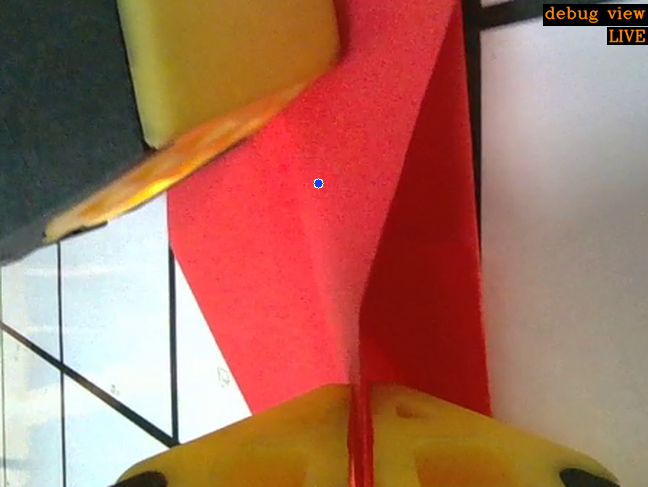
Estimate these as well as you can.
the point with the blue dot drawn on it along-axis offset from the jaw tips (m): 0.031
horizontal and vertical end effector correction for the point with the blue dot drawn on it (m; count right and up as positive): [-0.007, 0.027]
